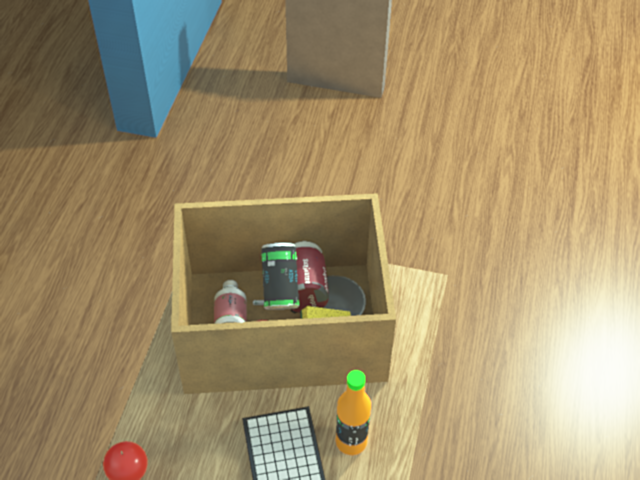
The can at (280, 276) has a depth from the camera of 179 centimeters.
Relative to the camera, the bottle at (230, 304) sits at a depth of 188 centimeters.
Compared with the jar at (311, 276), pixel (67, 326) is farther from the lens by 98 centimeters.
